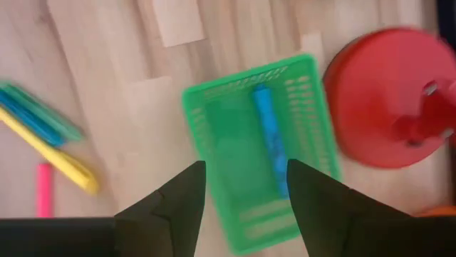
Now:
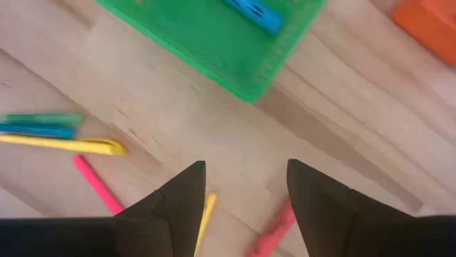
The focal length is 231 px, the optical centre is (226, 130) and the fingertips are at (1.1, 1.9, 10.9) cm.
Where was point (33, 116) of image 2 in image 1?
[33, 104]
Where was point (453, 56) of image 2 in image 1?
out of view
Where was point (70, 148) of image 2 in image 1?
[47, 156]
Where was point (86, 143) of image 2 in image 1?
[65, 162]
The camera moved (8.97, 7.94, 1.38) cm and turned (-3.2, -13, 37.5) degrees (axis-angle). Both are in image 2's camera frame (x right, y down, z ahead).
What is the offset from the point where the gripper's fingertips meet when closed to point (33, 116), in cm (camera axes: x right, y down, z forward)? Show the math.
Match in image 1: (33, 104)
Lens distortion: small
With the camera's turn undone = (33, 104) rotated by (3.2, 13, -37.5) degrees = (123, 187)
Shift in x = 123 − 33 = 90 px
Pixels from centre = 123 − 226 = -103 px
Depth = (focal length × move right − pixels from centre × move ahead) ÷ shift = (231 × 8.97 − (-103) × 1.38) ÷ 90 = (2072.07 − (-142.14)) ÷ 90 = 2214.21 ÷ 90 = 24.6 cm
Right of the camera ≈ -20.8 cm
Down from the camera ≈ -1.5 cm
Offset = (right, down, depth) − fingertips = (-20.8, -1.5, 24.6) − (1.1, 1.9, 10.9) = (-21.9, -3.4, 13.7) cm
Would the fingertips close on that exact spot? no
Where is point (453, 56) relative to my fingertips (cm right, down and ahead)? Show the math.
Match in image 1: out of view, so can't triangulate
Depth by eye ≈ 21.0 cm
Right of the camera ≈ 20.9 cm
Down from the camera ≈ -6.7 cm
Offset = (right, down, depth) − fingertips = (20.9, -6.7, 21.0) − (1.1, 1.9, 10.9) = (19.8, -8.6, 10.1) cm
Would the fingertips close on that exact spot? no
